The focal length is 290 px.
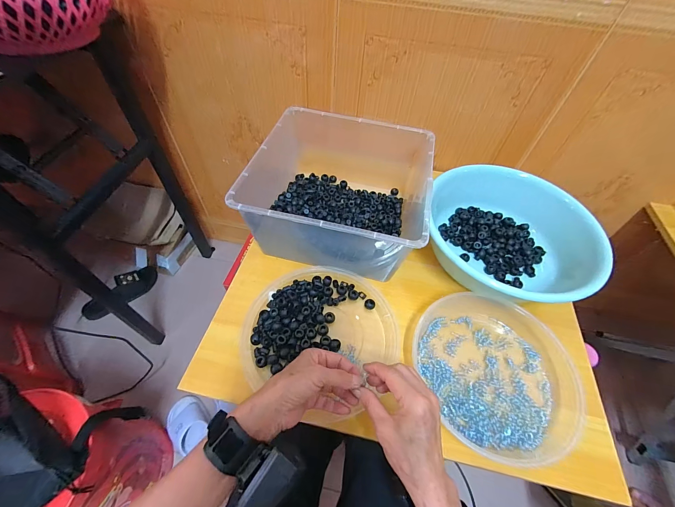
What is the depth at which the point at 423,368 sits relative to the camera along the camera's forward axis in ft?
1.40

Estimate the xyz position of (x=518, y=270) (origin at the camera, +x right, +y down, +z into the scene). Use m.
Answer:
(0.335, 0.032, 0.538)

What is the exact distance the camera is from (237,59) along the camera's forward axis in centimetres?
62.4

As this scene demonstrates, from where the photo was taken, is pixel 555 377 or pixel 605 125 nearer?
pixel 555 377

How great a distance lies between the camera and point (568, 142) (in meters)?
0.61

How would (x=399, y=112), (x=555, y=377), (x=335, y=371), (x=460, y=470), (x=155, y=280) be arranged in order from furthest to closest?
(x=155, y=280), (x=460, y=470), (x=399, y=112), (x=555, y=377), (x=335, y=371)

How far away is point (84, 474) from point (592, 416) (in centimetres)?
77.6

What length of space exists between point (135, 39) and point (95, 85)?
0.13 meters

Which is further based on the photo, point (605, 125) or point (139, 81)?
point (139, 81)

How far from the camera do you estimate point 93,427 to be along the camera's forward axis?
19.41 inches

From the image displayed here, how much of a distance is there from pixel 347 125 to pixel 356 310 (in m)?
0.40

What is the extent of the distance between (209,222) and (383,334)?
0.85 m

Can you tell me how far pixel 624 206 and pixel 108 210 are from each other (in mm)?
1472

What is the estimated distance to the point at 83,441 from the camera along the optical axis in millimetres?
470

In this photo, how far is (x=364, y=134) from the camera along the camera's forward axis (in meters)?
0.63

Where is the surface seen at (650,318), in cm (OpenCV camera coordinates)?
(86.0, 17.8, 79.7)

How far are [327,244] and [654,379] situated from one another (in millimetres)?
997

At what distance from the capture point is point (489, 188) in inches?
22.76

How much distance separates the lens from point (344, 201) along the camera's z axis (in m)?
0.62

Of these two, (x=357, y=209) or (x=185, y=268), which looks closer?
(x=357, y=209)

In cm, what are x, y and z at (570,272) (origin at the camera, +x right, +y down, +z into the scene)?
(42.8, 3.5, 53.1)

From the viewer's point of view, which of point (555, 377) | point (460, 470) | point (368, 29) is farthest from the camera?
point (460, 470)

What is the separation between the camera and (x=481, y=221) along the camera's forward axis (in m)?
0.59
